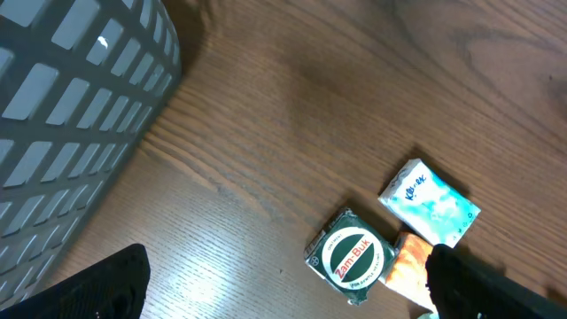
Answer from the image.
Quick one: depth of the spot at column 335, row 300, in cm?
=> 28.7
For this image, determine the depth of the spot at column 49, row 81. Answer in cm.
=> 13.6
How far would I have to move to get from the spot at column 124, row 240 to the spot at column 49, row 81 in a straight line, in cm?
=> 19.7
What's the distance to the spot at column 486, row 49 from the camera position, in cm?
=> 29.4
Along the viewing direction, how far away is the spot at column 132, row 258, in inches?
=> 3.5
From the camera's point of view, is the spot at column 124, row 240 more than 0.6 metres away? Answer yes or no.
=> no
